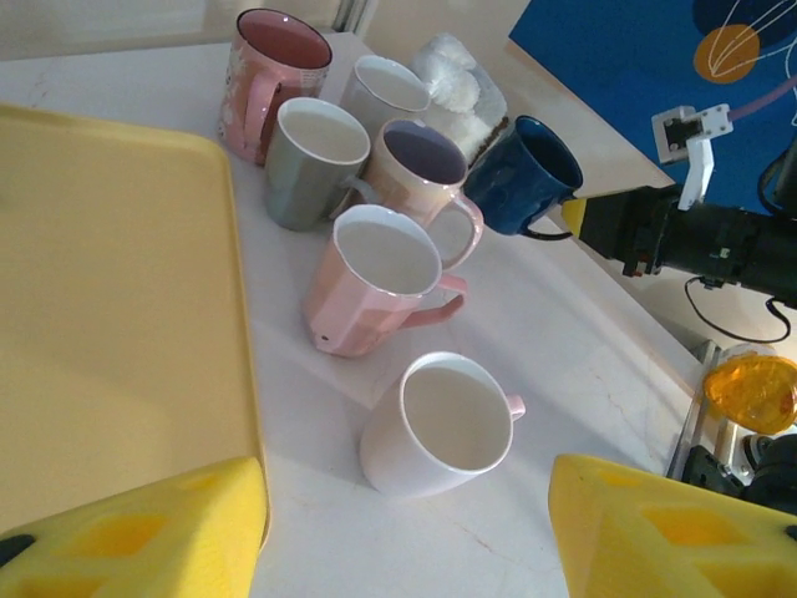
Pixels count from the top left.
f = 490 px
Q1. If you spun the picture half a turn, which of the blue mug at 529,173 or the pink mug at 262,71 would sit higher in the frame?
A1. the blue mug

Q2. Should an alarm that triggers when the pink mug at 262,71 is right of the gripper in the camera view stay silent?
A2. yes

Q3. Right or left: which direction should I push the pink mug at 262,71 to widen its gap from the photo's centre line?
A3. left

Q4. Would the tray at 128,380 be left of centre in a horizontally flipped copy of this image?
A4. no

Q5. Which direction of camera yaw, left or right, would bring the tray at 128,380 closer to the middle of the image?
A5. left

